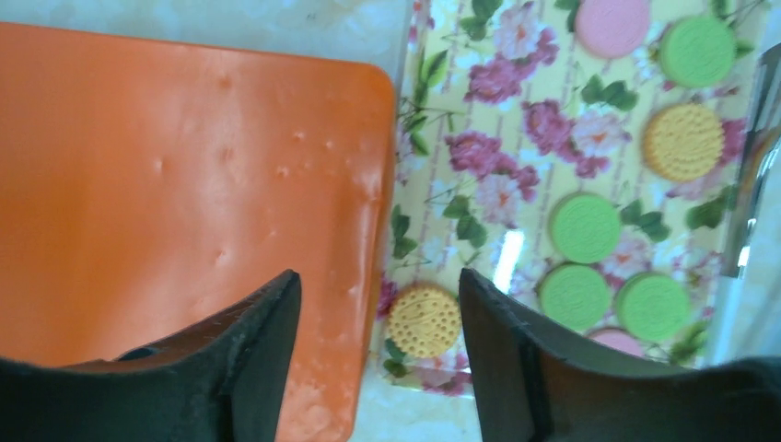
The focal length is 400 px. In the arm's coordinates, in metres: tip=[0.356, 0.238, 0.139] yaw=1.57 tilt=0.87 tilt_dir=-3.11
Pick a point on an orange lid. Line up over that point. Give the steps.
Orange lid: at (196, 160)
Where the gripper would land: (388, 254)
Offset right in the image ≈ -0.093 m
Offset up in the image ≈ 0.051 m
Image right, in the arm's axes = (cos(yaw), sin(yaw)) = (cos(1.57), sin(1.57)) = (0.001, 1.000)
Image up, in the arm's axes = (-sin(yaw), cos(yaw)) = (-1.000, 0.001)
Move = offset right × image right + offset up × image up = -0.093 × (0.001, 1.000) + 0.051 × (-1.000, 0.001) = (-0.051, -0.093) m
Goal = tip + move = (0.356, 0.238) + (-0.051, -0.093) = (0.305, 0.145) m
Distance to move = √((-0.051)² + (-0.093)²) = 0.106 m
Lined up to begin with (within 0.02 m)? 0.106 ≥ 0.02, so no
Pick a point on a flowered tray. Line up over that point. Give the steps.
Flowered tray: at (524, 112)
Where the gripper would land: (388, 254)
Offset right in the image ≈ 0.088 m
Offset up in the image ≈ 0.093 m
Image right, in the arm's axes = (cos(yaw), sin(yaw)) = (cos(1.57), sin(1.57)) = (0.001, 1.000)
Image up, in the arm's axes = (-sin(yaw), cos(yaw)) = (-1.000, 0.001)
Move = offset right × image right + offset up × image up = 0.088 × (0.001, 1.000) + 0.093 × (-1.000, 0.001) = (-0.093, 0.088) m
Goal = tip + move = (0.356, 0.238) + (-0.093, 0.088) = (0.263, 0.326) m
Distance to move = √((-0.093)² + 0.088²) = 0.128 m
Lined up to begin with (within 0.02 m)? 0.128 ≥ 0.02, so no
